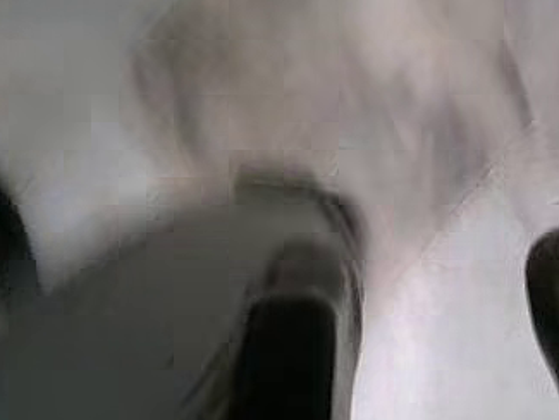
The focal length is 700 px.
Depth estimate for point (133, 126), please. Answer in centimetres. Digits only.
61.1
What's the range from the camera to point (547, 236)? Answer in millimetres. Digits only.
95
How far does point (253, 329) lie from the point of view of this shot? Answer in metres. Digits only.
0.067
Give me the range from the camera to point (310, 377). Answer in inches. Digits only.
2.4
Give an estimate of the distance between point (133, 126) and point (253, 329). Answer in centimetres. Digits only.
56.2
